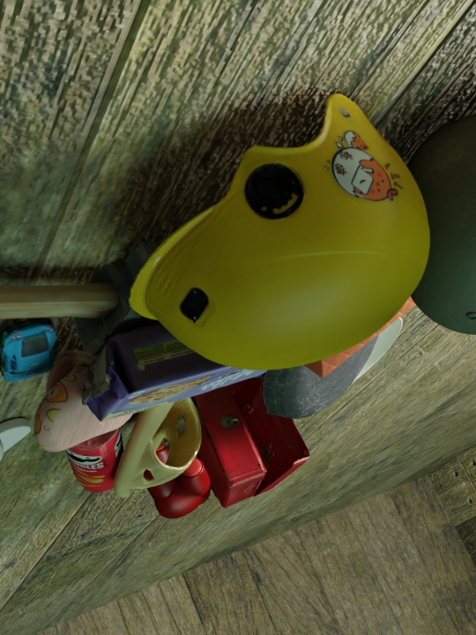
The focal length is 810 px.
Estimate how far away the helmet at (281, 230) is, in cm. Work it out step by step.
Opposite edges: (392, 147), (201, 355)
Real size ≈ 22.0 cm
Size in pixels = √((392 - 201)² + (355 - 147)²) = 282 px
Depth = focal length · real size / size in pixels = 810 · 22.0 / 282 = 63.2 cm
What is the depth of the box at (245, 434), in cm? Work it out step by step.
Opposite edges: (225, 387), (267, 490)
Real size ≈ 14.7 cm
Size in pixels = √((267 - 225)² + (490 - 387)²) = 111 px
Depth = focal length · real size / size in pixels = 810 · 14.7 / 111 = 107.3 cm
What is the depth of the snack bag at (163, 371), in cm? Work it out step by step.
Opposite edges: (98, 418), (264, 370)
Real size ≈ 15.5 cm
Size in pixels = √((264 - 98)² + (418 - 370)²) = 173 px
Depth = focal length · real size / size in pixels = 810 · 15.5 / 173 = 72.6 cm
